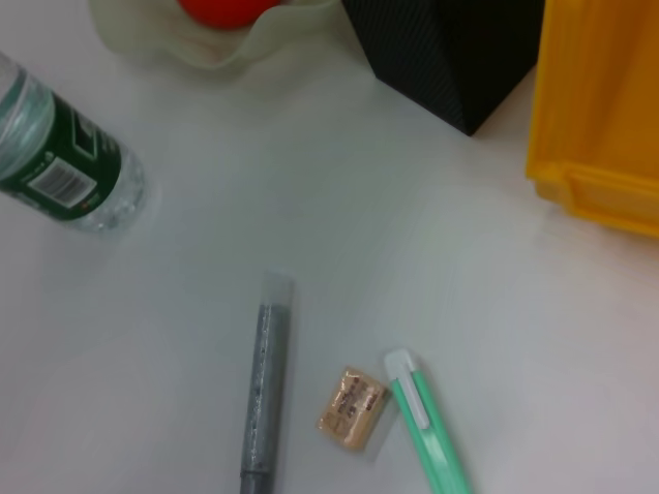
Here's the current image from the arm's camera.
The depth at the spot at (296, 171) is 0.36 metres.
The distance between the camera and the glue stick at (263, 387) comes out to 0.30 metres.
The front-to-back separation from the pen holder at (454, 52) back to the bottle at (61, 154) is 0.05 metres.
